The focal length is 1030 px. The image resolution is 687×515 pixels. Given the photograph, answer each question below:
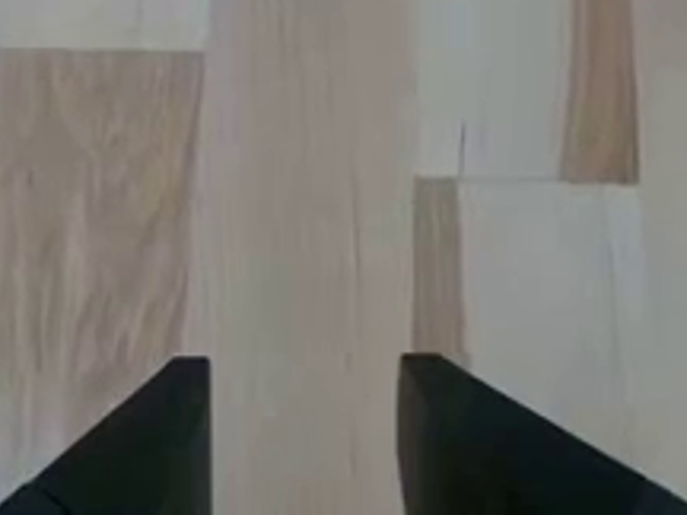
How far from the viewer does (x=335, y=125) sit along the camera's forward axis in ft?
0.69

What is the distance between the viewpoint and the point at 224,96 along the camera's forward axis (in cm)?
21.1

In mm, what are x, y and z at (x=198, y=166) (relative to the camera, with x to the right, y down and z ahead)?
(-30, -18, 207)

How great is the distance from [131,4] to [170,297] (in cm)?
6.5

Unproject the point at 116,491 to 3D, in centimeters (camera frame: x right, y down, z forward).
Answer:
(-1.6, 1.7, 7.3)

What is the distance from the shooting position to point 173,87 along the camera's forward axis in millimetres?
211

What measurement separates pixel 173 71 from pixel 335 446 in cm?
8.3

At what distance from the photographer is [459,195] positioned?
0.678 feet

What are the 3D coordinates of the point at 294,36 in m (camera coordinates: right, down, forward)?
(-0.011, -0.046, 0.215)

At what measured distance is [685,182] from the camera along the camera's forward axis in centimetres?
20.9

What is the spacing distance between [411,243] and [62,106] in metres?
0.08

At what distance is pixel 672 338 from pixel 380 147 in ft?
0.21

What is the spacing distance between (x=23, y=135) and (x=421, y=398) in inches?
5.37

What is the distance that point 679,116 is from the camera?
0.698ft

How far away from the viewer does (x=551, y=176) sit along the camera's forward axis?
0.684 feet

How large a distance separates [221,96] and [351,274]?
0.151 ft

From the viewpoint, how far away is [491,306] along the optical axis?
0.20m

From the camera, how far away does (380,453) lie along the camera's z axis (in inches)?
7.60
